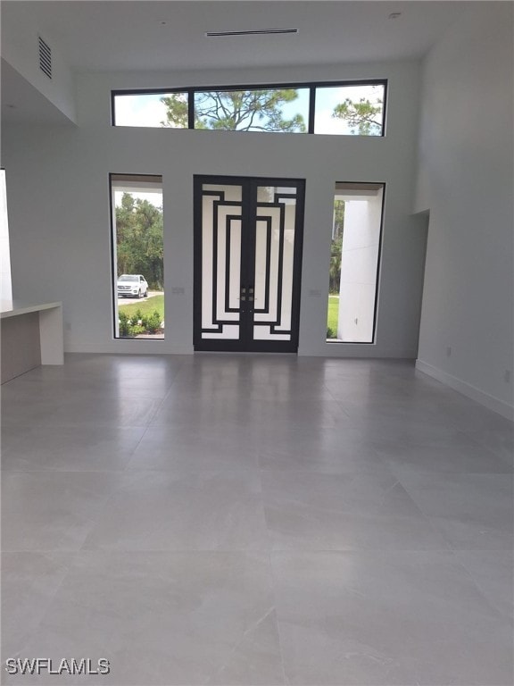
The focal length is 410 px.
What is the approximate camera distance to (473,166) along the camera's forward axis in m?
4.93

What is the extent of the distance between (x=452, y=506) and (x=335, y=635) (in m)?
1.29

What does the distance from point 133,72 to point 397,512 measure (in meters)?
6.98

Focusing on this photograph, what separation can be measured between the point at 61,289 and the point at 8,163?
2.05 meters

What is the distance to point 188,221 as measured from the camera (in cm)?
669

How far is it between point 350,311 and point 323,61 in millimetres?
3909

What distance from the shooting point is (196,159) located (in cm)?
656

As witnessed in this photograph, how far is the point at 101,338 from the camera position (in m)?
6.89

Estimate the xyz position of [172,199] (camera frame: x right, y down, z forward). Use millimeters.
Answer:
(-1355, -2301, 6625)

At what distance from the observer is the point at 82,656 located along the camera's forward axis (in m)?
1.45

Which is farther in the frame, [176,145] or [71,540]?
[176,145]

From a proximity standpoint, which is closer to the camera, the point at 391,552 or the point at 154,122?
the point at 391,552

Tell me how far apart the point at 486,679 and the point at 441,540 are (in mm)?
777

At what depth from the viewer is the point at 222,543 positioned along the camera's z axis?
2076mm

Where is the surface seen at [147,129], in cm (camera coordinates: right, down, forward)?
(-171, -335, 646)

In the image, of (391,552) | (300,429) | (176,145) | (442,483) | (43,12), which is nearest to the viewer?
(391,552)

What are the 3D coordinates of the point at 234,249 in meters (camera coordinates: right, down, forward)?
(-0.38, -1.56, 6.89)

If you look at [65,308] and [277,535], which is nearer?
[277,535]

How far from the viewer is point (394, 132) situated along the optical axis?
6.61 m

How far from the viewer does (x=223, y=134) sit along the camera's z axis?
6523 millimetres

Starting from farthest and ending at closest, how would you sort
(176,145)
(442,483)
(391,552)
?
(176,145)
(442,483)
(391,552)

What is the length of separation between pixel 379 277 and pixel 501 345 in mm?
2928

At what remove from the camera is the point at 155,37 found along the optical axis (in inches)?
205
